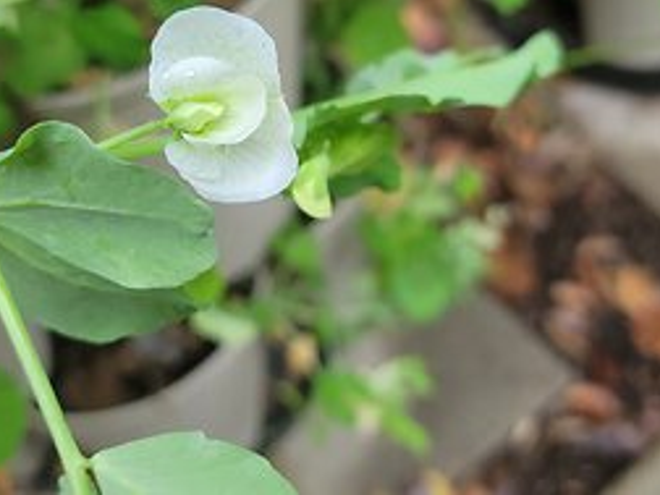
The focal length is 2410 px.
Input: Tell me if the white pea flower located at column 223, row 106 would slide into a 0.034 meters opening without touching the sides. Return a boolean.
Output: True
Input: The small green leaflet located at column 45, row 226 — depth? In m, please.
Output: About 0.388 meters.
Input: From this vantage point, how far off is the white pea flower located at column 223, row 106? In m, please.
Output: About 0.376 meters.
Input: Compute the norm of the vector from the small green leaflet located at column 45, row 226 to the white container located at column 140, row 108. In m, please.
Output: About 0.211 meters.
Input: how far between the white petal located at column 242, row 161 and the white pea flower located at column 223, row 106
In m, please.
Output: About 0.009 meters.
